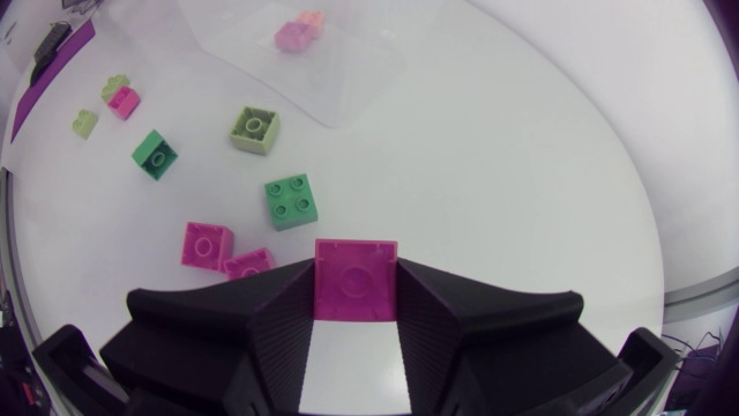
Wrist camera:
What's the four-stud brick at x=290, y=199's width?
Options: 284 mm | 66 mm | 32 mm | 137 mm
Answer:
32 mm
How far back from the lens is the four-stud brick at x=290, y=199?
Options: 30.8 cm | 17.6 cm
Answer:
17.6 cm
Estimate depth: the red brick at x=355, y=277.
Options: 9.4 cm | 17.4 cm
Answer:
9.4 cm
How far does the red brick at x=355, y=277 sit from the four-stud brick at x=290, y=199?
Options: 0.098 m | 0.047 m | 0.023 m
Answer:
0.098 m
